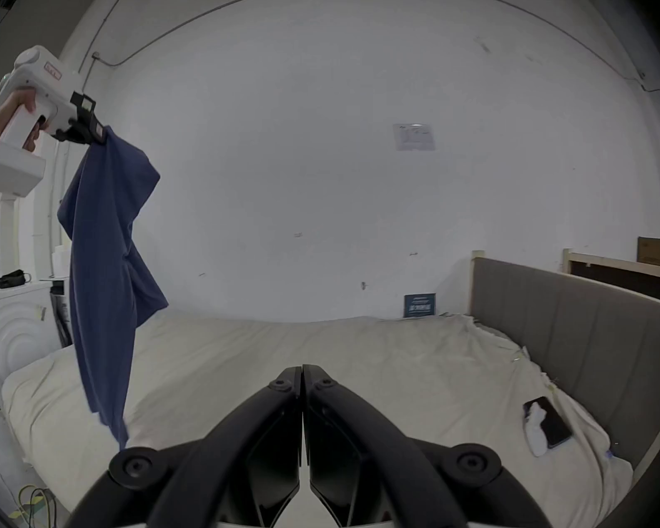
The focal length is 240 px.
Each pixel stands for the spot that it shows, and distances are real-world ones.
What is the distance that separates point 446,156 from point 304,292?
1.089 metres

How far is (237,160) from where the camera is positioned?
123.1cm

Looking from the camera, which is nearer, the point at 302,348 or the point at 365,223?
the point at 302,348

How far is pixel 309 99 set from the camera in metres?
1.148

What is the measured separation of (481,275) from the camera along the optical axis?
0.992m

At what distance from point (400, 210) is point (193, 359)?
1.168 m

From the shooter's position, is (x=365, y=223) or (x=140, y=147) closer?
(x=365, y=223)

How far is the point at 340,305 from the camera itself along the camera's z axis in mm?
1262

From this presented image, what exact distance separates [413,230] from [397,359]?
2.261 feet

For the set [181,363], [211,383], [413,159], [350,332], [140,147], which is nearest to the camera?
[211,383]

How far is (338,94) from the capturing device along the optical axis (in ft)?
3.707

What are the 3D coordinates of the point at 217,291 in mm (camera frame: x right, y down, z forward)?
(-685, 167, 1329)

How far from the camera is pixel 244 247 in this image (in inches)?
50.52

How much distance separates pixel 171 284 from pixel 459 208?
6.052 feet

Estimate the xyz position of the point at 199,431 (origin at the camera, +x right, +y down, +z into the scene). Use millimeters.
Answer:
(-296, 396, 405)

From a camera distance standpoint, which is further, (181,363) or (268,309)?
(268,309)

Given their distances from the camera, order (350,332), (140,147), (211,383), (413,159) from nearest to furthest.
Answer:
(211,383), (350,332), (413,159), (140,147)

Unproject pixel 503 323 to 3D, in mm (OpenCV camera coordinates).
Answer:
(681, 224, 747)

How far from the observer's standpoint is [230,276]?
1311mm

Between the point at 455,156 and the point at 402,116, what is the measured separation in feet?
1.179

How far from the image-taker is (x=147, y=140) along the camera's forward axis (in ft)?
4.213

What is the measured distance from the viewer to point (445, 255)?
1.179m

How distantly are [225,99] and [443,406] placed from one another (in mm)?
1854
